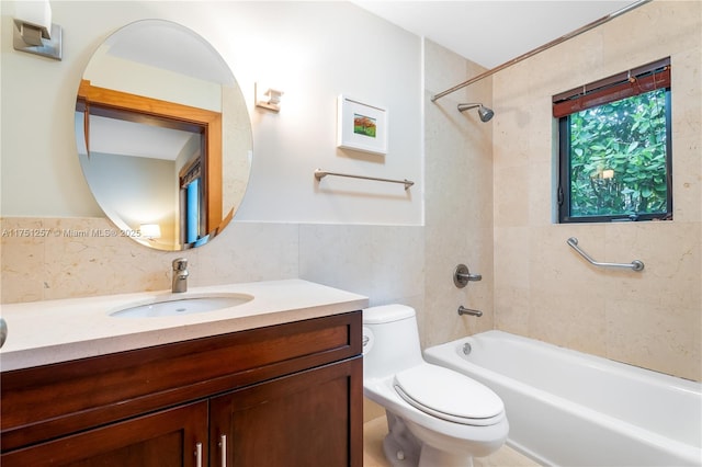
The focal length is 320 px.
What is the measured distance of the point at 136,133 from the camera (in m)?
1.16

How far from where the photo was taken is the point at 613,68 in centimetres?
180

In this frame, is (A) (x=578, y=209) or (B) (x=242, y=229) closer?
(B) (x=242, y=229)

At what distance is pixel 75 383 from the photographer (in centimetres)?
64

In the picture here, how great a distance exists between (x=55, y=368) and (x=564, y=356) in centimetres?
225

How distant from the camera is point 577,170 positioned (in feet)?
6.70

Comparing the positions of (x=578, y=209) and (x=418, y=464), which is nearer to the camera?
(x=418, y=464)

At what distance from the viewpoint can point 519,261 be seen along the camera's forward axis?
2.22m

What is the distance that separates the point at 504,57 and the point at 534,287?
5.30 ft

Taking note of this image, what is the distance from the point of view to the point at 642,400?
154 centimetres

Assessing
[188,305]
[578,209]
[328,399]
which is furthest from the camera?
[578,209]

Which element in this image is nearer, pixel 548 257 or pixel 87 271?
pixel 87 271

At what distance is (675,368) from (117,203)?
8.53 feet

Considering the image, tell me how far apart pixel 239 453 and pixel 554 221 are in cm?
215

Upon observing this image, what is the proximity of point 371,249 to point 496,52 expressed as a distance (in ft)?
5.40

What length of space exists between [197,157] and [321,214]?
60 centimetres

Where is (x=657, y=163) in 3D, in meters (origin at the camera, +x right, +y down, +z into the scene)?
(1.65, -0.37, 1.70)

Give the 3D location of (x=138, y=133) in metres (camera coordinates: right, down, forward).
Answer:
(-0.78, -0.37, 1.17)

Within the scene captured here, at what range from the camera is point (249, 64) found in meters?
1.39

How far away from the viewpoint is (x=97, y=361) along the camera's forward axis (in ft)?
2.15

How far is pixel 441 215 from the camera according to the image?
204 centimetres

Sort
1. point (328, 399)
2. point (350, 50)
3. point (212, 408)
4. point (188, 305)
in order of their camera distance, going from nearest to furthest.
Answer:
point (212, 408) → point (328, 399) → point (188, 305) → point (350, 50)

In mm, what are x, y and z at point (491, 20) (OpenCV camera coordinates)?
(810, -1227, 1818)
